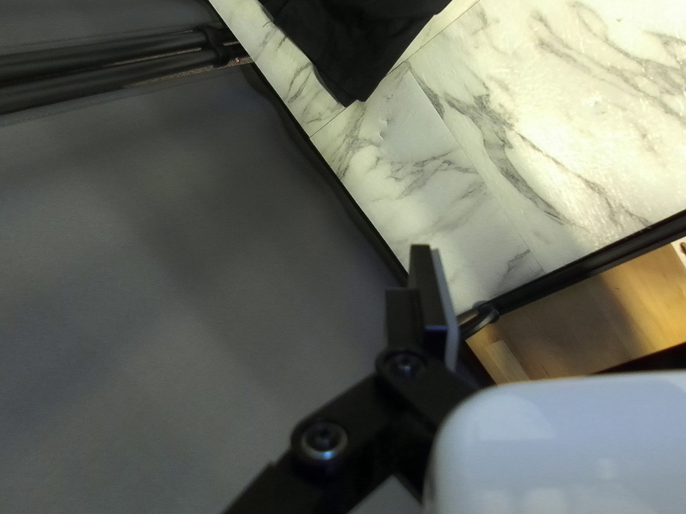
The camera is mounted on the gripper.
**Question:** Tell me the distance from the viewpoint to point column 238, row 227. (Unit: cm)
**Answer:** Approximately 54.1 centimetres.

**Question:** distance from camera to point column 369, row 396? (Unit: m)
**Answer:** Approximately 0.105 metres.

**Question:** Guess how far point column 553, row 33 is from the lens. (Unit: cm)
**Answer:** Approximately 52.6 centimetres.

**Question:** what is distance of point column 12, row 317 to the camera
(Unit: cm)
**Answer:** Approximately 34.9 centimetres.

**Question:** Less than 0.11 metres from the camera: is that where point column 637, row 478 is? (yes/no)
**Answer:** Yes.

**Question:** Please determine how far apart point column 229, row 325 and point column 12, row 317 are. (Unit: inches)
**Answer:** Approximately 6.5 inches.

